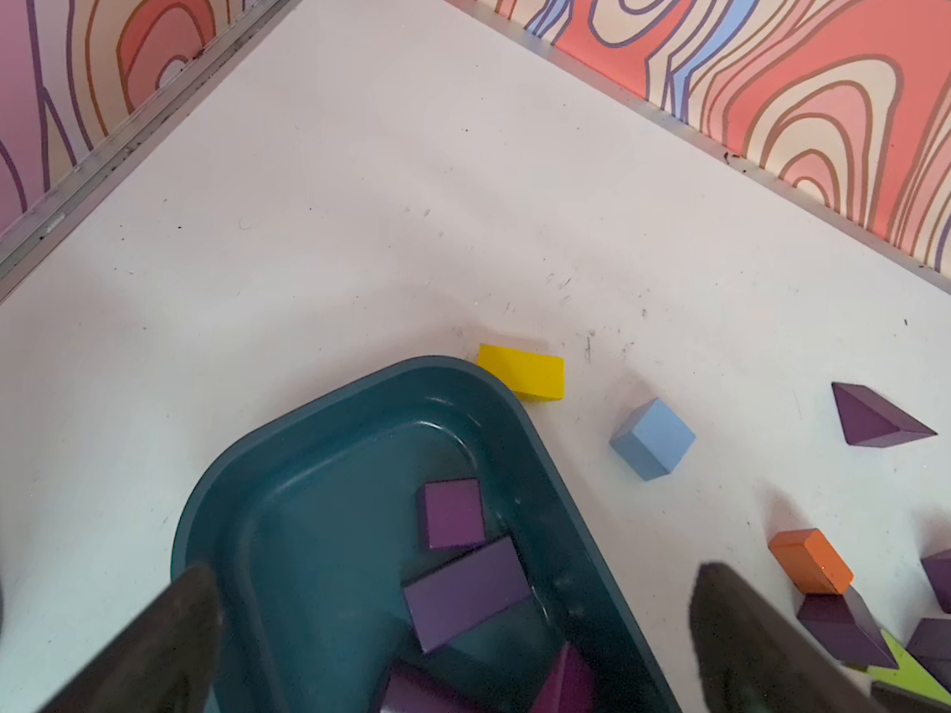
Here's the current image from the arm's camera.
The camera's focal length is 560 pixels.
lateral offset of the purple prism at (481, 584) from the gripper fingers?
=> right by 1.4 cm
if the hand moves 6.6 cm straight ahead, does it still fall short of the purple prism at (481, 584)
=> yes
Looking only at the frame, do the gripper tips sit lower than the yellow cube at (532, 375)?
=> yes
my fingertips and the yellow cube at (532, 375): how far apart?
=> 24.7 cm
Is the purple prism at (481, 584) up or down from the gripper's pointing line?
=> down
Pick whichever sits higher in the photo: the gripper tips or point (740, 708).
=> the gripper tips
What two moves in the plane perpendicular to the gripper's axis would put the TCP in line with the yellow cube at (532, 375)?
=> right by 4.7 cm, then down by 11.2 cm
